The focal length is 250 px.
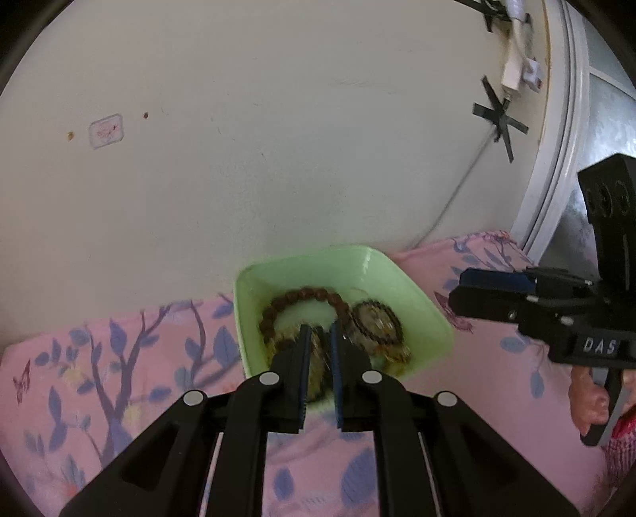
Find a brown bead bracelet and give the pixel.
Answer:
[306, 296]

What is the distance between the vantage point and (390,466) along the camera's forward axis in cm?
4.3

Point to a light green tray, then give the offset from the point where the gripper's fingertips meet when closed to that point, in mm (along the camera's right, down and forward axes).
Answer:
(378, 267), offset (70, -39, 153)

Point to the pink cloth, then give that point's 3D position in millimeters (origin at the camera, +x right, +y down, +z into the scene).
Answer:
(119,358), at (-225, 99, 193)

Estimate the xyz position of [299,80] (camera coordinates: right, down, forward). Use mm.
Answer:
(-17, -163, 162)

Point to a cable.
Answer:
[452,197]

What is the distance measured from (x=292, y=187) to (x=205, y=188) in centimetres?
8.4

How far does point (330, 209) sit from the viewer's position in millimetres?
262

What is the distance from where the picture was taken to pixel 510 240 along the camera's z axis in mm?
447

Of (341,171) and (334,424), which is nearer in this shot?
(334,424)

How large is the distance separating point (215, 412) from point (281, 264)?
21.3cm

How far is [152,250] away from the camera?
20.5 centimetres

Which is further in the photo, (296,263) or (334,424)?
(296,263)

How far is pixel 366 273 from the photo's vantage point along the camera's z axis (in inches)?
11.67

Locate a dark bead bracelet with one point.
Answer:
(376, 324)

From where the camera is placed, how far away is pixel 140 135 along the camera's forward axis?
136mm

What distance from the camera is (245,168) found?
0.650 feet

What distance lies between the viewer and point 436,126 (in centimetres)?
23.8

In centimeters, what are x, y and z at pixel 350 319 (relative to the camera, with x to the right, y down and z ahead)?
(3.3, 5.2, 25.5)

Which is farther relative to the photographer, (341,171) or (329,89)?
(341,171)

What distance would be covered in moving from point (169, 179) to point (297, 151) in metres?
0.119

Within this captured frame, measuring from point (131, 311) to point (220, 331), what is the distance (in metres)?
0.127
